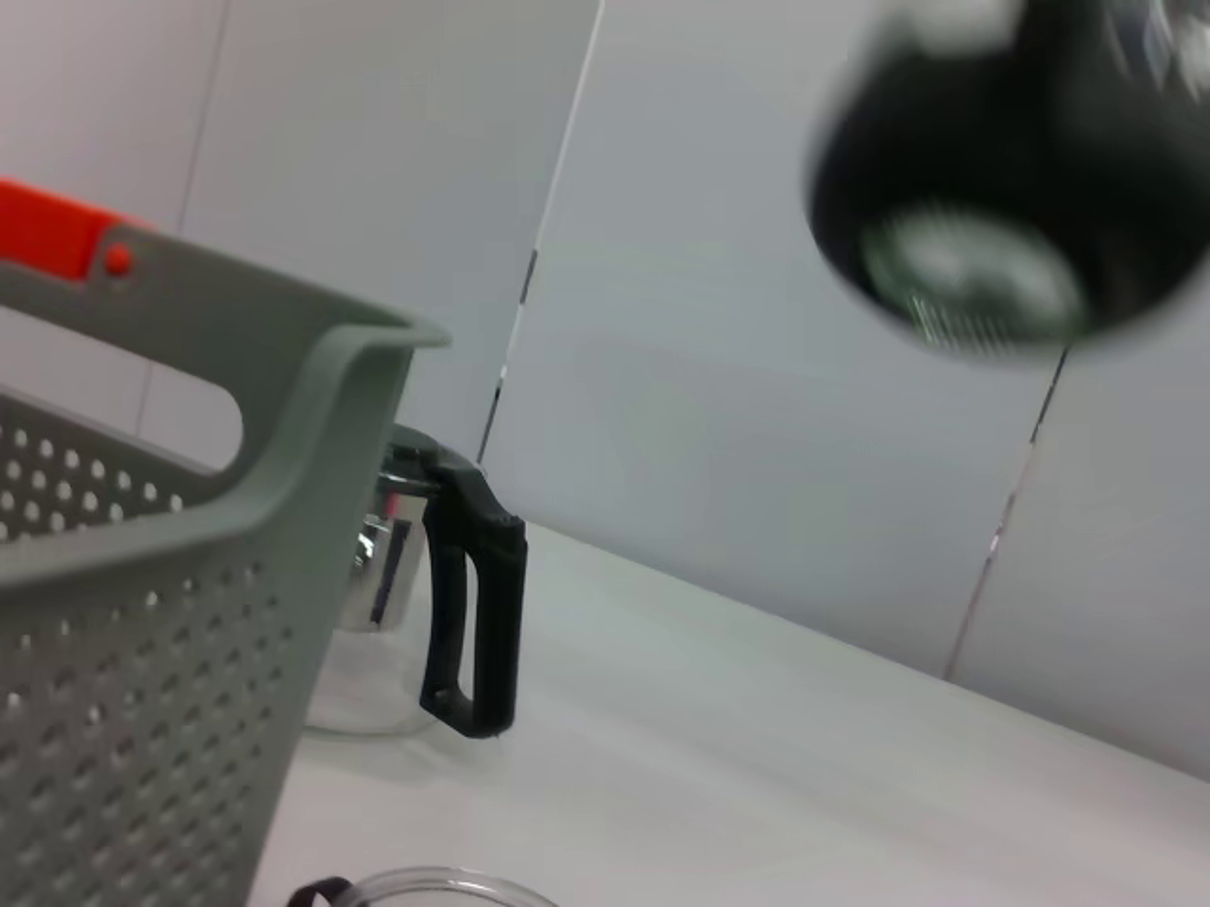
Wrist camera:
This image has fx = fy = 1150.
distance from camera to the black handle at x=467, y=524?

46.3 cm

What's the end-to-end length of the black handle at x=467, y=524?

11.0 cm

